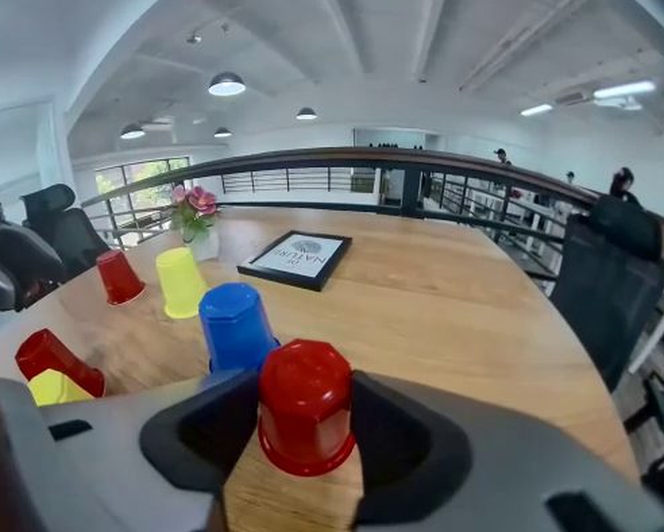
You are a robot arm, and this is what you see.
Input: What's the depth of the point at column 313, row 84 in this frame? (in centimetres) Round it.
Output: 419 cm
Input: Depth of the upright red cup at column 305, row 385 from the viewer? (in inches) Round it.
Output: 3 in
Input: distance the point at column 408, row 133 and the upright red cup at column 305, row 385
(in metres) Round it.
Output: 6.75 m
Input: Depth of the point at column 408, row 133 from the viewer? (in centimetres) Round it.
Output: 518 cm
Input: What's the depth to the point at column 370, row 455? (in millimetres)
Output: 71 mm
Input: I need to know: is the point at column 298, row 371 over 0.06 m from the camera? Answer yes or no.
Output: Yes
